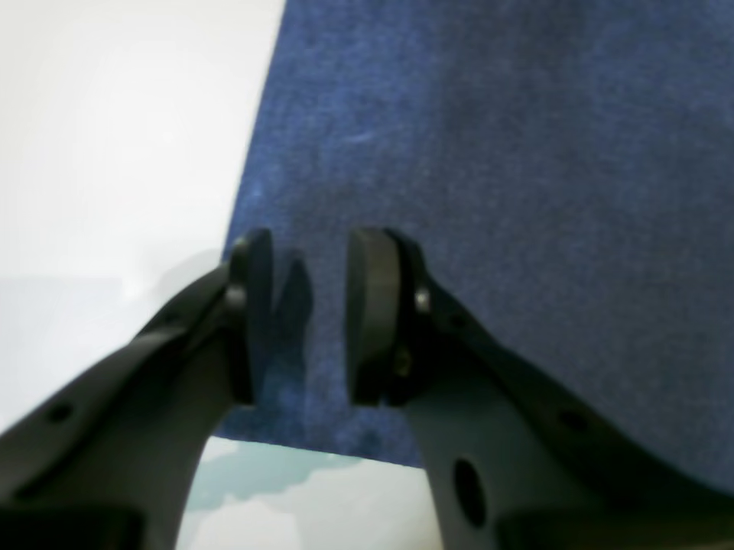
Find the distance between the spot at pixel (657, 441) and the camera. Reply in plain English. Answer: I'd estimate 18.2cm.
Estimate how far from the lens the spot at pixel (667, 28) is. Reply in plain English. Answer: It's roughly 16.4cm from the lens.
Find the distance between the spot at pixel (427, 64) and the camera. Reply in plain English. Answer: Estimated at 14.8cm.
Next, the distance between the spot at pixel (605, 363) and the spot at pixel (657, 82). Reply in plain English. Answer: Straight line: 10.9cm.
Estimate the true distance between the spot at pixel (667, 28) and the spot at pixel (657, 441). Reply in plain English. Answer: I'd say 16.2cm.
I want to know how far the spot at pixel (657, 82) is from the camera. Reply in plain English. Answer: 16.6cm, roughly.
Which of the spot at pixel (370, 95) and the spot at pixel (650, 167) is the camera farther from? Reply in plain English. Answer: I think the spot at pixel (650, 167).
